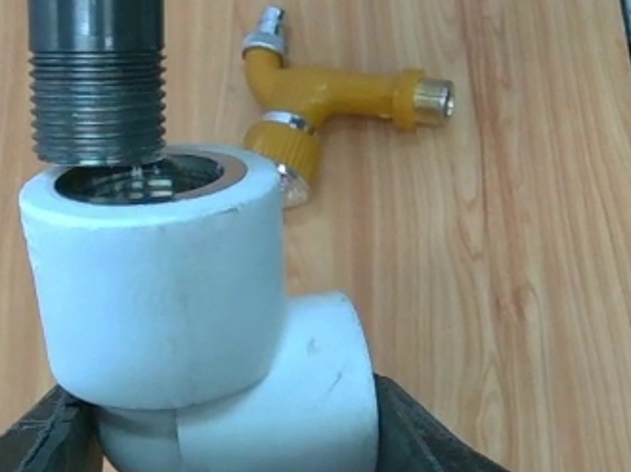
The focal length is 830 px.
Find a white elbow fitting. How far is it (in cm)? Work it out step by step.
Position in the image: (218, 369)
Opposite edges: (49, 355), (353, 307)
Size in the image = sqrt((353 - 49)^2 + (355 - 307)^2) = 308 px
Physical size: about 4.6 cm
Depth = focal length * physical size / size in the image = 830 * 4.6 / 308 = 12.4 cm
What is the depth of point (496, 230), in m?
0.362
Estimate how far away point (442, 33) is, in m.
0.399
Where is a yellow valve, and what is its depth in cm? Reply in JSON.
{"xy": [303, 92], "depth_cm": 38.7}
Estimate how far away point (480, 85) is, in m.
0.384
